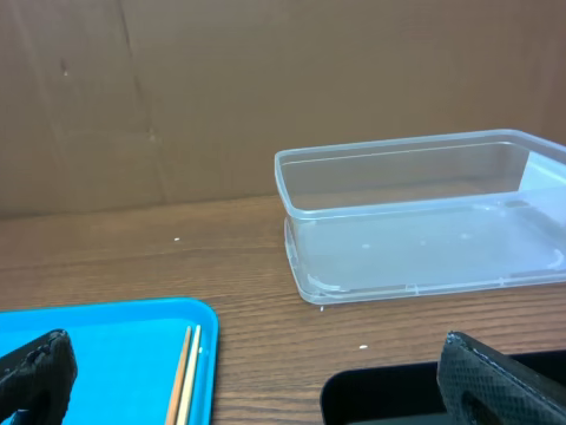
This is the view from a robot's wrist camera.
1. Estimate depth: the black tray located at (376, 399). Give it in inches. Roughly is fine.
The camera is 10 inches from the black tray located at (376, 399).
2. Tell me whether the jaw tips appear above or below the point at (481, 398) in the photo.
The jaw tips appear above the point at (481, 398) in the photo.
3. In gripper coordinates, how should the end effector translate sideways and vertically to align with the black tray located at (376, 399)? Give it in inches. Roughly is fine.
Aligning the claw with the black tray located at (376, 399) in the end effector's frame takes 3 inches right and 6 inches down.
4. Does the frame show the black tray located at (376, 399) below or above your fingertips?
The black tray located at (376, 399) appears below the fingertips in the frame.
